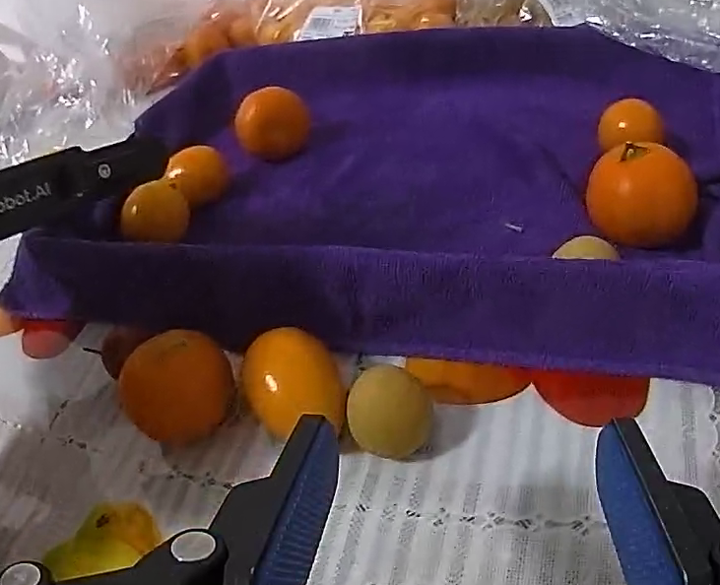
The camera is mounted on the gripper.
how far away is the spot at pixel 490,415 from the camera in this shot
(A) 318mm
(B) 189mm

B

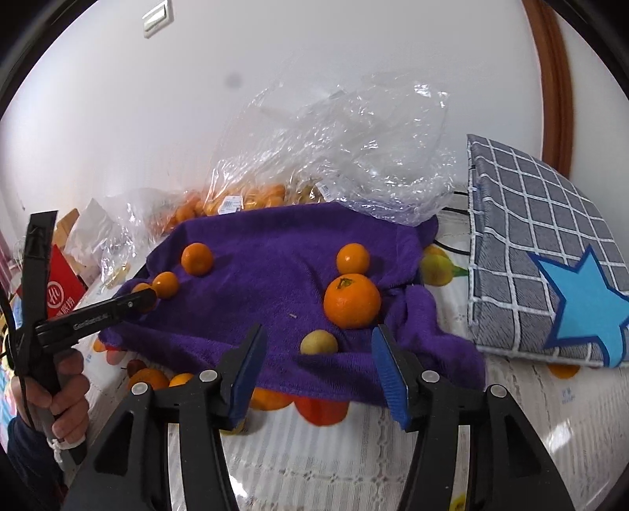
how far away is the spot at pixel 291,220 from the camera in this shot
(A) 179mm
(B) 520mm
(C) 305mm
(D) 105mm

C

